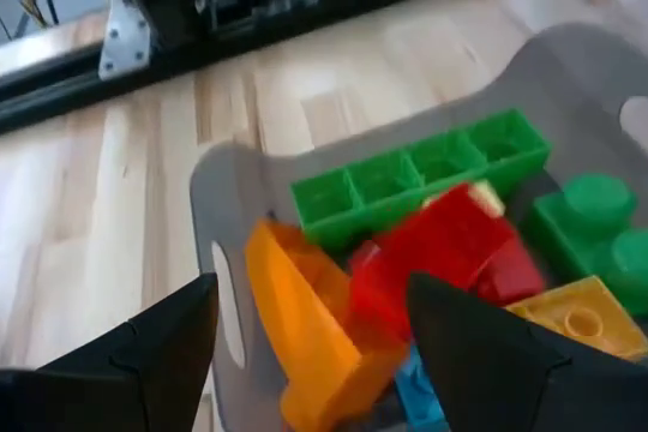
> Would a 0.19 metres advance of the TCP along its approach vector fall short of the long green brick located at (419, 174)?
No
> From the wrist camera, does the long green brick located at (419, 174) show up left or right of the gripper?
For the long green brick located at (419, 174), it's right.
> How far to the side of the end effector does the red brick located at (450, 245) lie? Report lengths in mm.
That's 56 millimetres right.
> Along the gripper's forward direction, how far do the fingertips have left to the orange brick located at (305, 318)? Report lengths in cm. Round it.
Something like 4 centimetres.
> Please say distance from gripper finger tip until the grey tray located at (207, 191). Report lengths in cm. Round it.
The gap is 8 centimetres.
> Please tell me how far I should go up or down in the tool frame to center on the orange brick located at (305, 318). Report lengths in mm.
The up/down move of the end effector in its own frame that lines it up with the orange brick located at (305, 318) is 38 millimetres down.
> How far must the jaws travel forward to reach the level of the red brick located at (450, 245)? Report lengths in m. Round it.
0.04 metres more.
